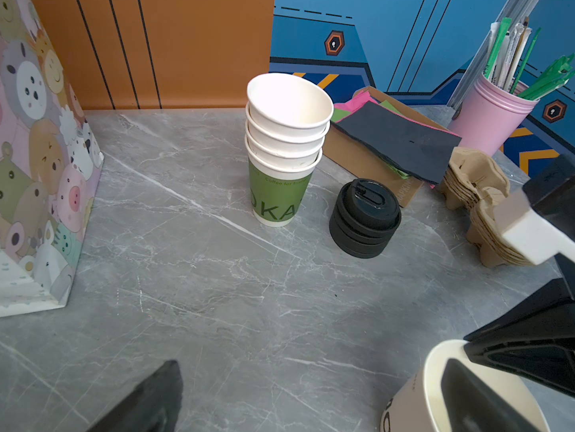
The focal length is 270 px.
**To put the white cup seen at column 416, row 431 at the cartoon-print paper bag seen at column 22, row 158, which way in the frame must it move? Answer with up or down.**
up

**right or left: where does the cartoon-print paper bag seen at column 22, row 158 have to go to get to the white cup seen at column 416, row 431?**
right

